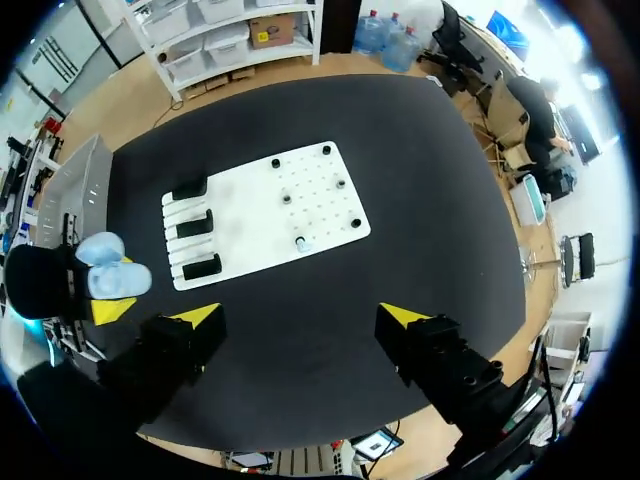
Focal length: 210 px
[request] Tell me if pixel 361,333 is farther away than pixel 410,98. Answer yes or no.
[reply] no
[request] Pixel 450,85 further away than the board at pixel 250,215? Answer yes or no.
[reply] yes
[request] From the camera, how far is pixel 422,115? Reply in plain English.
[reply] The distance between the camera and pixel 422,115 comes out to 34.5 cm.
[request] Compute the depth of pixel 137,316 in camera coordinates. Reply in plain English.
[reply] Measured from the camera, pixel 137,316 is 25.4 cm away.
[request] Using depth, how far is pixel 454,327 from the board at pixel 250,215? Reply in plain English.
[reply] Measured in 3D, the distance from pixel 454,327 to the board at pixel 250,215 is 26.9 cm.
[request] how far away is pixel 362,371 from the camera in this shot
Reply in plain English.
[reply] Measured from the camera, pixel 362,371 is 25.3 cm away.
